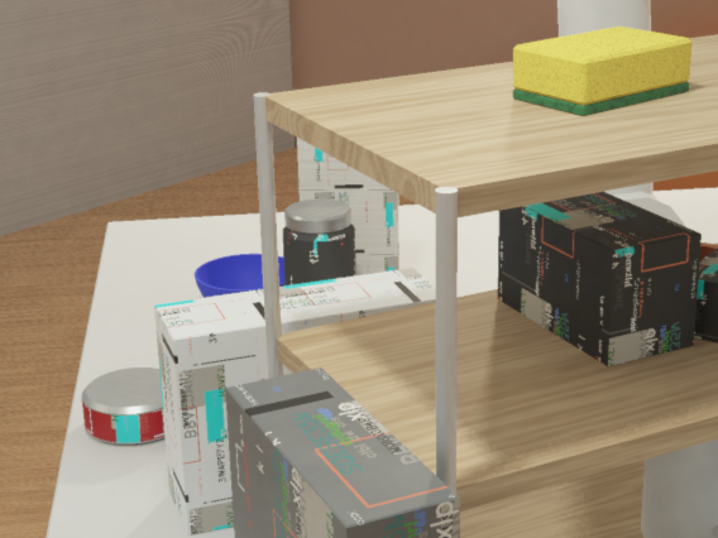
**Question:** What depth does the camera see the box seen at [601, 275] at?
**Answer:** 79.6 cm

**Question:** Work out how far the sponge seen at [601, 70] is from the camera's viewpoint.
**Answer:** 73.7 cm

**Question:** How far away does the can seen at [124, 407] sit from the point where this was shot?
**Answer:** 107.9 cm

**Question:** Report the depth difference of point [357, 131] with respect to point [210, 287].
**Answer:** -58.5 cm

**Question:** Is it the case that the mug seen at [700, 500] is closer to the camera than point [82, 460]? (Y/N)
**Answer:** Y

